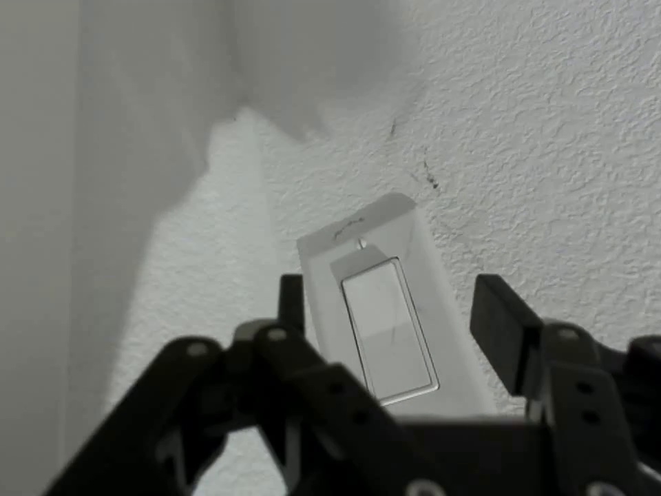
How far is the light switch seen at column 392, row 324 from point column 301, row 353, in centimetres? 13.8 cm
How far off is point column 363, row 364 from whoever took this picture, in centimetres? 24.7 cm
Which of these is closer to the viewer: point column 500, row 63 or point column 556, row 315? point column 556, row 315
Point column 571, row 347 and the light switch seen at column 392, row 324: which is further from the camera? the light switch seen at column 392, row 324
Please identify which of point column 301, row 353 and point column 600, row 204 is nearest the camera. point column 301, row 353
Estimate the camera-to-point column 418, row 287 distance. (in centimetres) 24.6 cm
